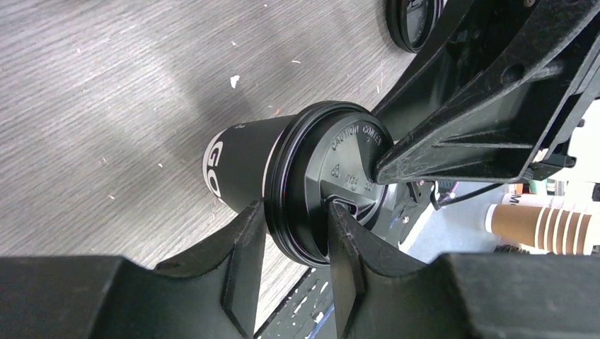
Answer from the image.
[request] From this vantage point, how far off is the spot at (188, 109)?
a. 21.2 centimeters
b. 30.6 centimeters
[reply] a. 21.2 centimeters
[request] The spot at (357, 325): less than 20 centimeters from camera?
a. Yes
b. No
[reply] a. Yes
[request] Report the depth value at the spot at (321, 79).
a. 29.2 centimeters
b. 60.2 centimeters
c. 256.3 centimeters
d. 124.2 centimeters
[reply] a. 29.2 centimeters
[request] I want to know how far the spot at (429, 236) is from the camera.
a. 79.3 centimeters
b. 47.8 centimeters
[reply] b. 47.8 centimeters
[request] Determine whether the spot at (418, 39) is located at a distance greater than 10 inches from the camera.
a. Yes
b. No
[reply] a. Yes
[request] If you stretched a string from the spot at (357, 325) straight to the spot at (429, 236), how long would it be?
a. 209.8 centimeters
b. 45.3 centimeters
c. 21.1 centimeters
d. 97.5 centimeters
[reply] b. 45.3 centimeters
